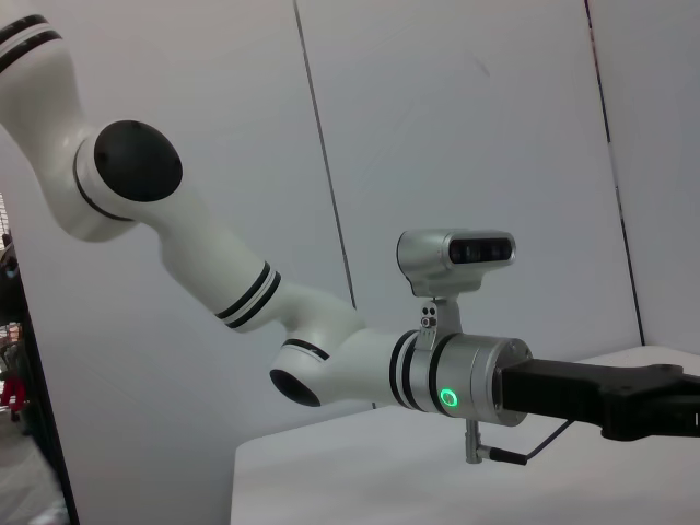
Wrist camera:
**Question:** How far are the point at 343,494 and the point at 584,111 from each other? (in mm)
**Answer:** About 622 mm.

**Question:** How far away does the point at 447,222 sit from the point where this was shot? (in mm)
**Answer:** Somewhere near 926 mm.

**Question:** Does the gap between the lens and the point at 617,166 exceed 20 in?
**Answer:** yes

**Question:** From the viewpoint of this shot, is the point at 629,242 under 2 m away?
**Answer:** yes

